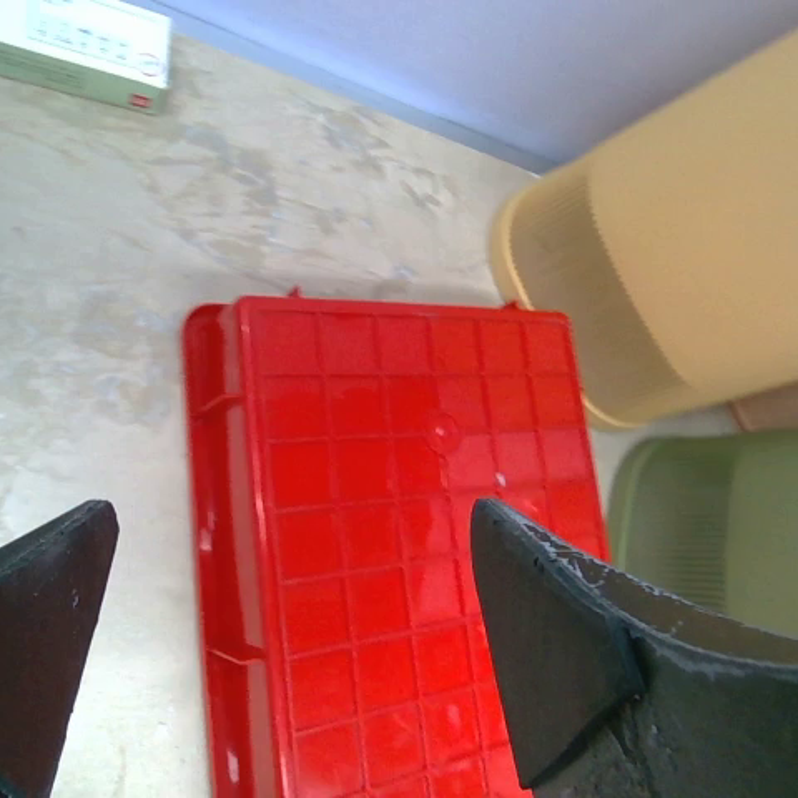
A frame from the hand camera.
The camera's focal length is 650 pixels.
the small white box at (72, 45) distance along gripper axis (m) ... 0.36
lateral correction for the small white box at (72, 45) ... left
